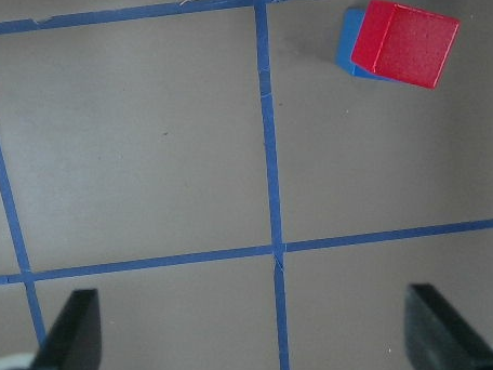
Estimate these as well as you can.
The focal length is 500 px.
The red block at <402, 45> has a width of 2.4in.
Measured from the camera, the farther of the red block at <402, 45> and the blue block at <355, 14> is the blue block.
